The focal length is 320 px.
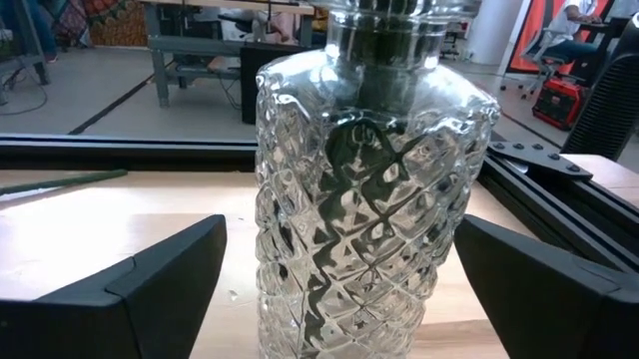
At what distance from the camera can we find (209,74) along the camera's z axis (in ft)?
8.580

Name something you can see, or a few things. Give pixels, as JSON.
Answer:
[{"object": "cut-glass vase", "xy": [364, 189]}]

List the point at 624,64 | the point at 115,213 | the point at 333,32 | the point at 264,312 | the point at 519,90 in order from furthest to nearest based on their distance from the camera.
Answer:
the point at 519,90, the point at 624,64, the point at 115,213, the point at 264,312, the point at 333,32

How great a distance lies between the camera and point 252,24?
2.603 m

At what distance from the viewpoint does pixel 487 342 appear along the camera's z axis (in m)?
0.144

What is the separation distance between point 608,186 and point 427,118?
0.310 meters

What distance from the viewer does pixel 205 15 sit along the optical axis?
2.469 m

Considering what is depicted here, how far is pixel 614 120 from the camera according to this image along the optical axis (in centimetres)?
85.6

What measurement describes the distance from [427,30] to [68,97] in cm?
324.1

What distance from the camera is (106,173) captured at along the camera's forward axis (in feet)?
0.756

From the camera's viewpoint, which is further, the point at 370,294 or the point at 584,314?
the point at 370,294

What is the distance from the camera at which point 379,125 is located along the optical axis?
65mm

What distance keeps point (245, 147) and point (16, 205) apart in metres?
0.147

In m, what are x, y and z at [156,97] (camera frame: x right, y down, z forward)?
(-1.375, -0.665, 2.741)

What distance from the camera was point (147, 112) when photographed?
2.450 metres

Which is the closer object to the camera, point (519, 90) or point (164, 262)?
point (164, 262)

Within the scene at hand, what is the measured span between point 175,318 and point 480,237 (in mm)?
83

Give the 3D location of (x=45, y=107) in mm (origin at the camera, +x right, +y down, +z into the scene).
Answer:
(-1981, -495, 2328)
